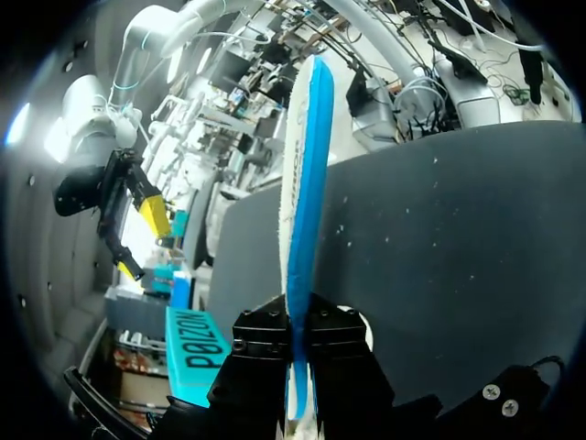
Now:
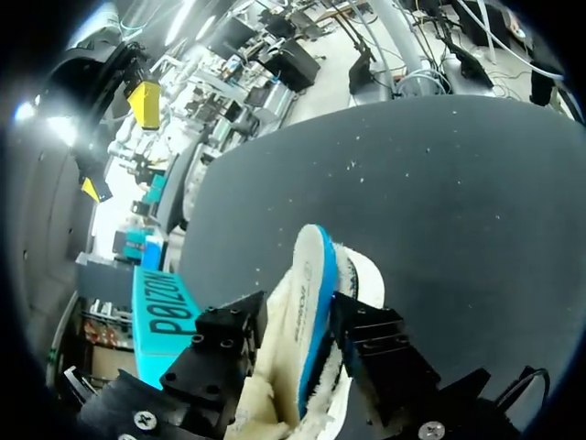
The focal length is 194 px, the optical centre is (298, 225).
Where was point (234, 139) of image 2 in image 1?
[250, 170]
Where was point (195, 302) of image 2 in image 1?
[225, 340]
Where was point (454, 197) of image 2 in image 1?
[428, 260]
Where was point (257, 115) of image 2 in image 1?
[268, 145]
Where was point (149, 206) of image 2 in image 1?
[174, 239]
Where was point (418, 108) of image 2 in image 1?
[400, 160]
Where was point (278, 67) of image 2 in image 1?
[281, 94]
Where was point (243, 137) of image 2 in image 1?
[258, 168]
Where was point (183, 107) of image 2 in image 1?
[196, 142]
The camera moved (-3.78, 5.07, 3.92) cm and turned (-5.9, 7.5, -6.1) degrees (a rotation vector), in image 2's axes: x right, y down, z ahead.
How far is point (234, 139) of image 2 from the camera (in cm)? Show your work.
Match in image 1: (250, 170)
Lens distortion: too large to triangulate
Depth ≈ 255.6 cm
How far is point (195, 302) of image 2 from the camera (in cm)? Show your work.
Match in image 1: (225, 340)
Lens distortion: too large to triangulate
Depth ≈ 39.0 cm
